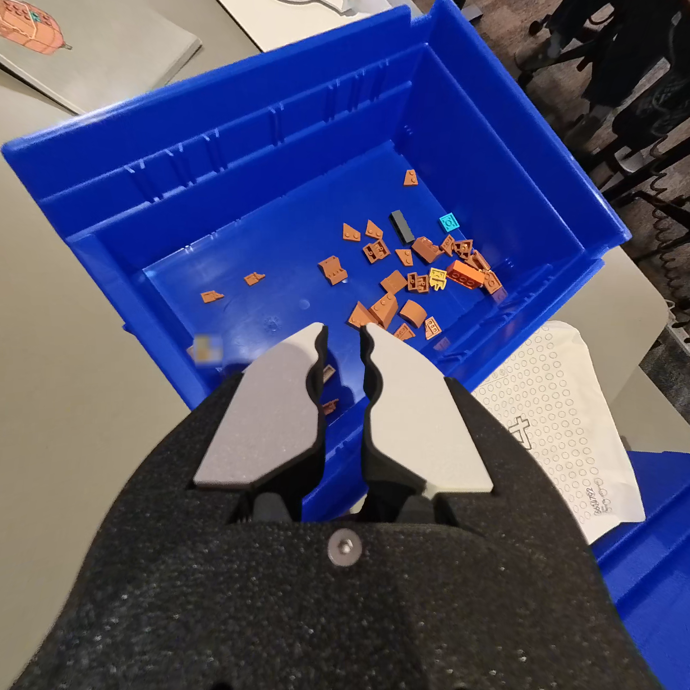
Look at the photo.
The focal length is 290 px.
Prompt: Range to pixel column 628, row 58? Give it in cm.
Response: I'd estimate 121.1 cm.

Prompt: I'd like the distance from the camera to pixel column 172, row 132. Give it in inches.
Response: 6.3 in from the camera.

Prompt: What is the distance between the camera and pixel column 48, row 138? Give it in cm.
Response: I'd estimate 12.9 cm.

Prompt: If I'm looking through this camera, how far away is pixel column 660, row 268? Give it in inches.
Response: It's roughly 60.6 in from the lens.

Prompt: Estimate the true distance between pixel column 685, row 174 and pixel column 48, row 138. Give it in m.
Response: They're about 2.865 m apart.

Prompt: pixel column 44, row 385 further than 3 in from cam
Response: yes

